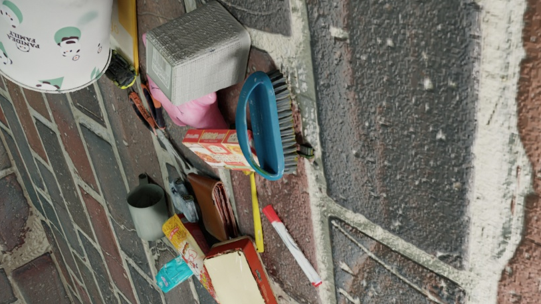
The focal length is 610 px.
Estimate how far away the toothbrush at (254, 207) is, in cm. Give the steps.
Edges: (249, 171), (261, 253)
Real span across the line of sight ≈ 13.4 cm
Apparent span = √((261 - 249)² + (253 - 171)²) = 83 px
Distance from the camera = focal length × real span / apparent span = 610 × 13.4 / 83 = 98.5 cm
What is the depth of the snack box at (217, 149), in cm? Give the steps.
Edges: (182, 140), (254, 170)
Real span across the line of sight ≈ 11.4 cm
Apparent span = √((254 - 182)² + (170 - 140)²) = 78 px
Distance from the camera = focal length × real span / apparent span = 610 × 11.4 / 78 = 89.2 cm
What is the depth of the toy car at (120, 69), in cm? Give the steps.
Edges: (112, 49), (127, 88)
Real span across the line of sight ≈ 7.9 cm
Apparent span = √((127 - 112)² + (88 - 49)²) = 42 px
Distance from the camera = focal length × real span / apparent span = 610 × 7.9 / 42 = 114.7 cm
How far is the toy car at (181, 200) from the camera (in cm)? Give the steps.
Edges: (176, 178), (190, 222)
Real span across the line of sight ≈ 9.1 cm
Apparent span = √((190 - 176)² + (222 - 178)²) = 46 px
Distance from the camera = focal length × real span / apparent span = 610 × 9.1 / 46 = 120.7 cm
